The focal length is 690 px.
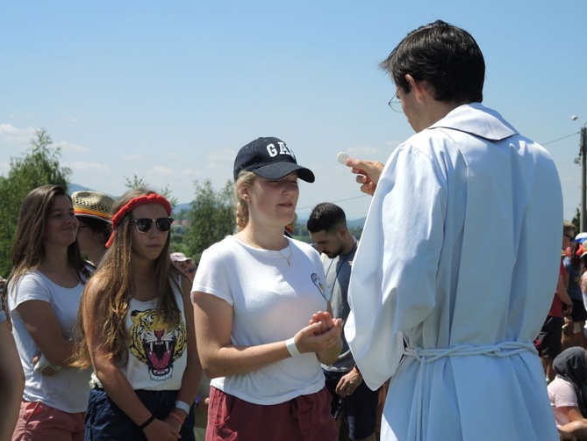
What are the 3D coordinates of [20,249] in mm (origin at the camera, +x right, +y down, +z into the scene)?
(-1621, 175, 4101)

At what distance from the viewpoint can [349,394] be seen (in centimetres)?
543

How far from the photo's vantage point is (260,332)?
289 centimetres

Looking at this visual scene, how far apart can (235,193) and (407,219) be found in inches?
50.5

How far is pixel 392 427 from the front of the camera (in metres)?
2.14

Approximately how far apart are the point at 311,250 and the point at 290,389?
0.66 metres

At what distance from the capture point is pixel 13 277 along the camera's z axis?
400cm

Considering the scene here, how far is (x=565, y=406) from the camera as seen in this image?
20.1 feet

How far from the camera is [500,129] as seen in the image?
2194 mm

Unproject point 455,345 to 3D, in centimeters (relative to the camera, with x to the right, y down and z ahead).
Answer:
(49, 38, 210)

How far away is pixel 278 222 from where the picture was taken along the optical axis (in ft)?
9.86

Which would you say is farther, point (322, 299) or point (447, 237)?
point (322, 299)

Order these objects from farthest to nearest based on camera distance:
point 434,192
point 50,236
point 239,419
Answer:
point 50,236
point 239,419
point 434,192

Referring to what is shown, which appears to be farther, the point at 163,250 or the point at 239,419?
the point at 163,250

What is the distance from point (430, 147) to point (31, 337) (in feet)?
8.84

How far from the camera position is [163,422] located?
328cm

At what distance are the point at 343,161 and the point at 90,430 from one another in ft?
5.88

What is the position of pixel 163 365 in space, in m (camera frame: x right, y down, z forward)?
(-0.64, 0.71, 3.39)

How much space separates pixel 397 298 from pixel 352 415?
3.87 m

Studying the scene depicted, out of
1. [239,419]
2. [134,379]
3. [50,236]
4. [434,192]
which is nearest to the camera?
[434,192]

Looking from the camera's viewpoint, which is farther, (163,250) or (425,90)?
(163,250)

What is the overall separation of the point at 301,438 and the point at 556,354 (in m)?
6.60

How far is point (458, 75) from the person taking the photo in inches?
88.1
